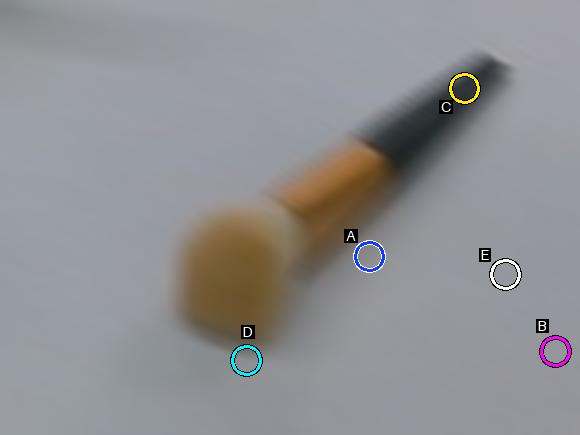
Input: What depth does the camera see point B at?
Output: 249 mm
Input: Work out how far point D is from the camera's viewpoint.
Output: 243 mm
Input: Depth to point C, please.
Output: 340 mm
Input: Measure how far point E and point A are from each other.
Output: 35 mm
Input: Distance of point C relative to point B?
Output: 118 mm
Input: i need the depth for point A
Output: 280 mm
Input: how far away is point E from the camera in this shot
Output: 273 mm
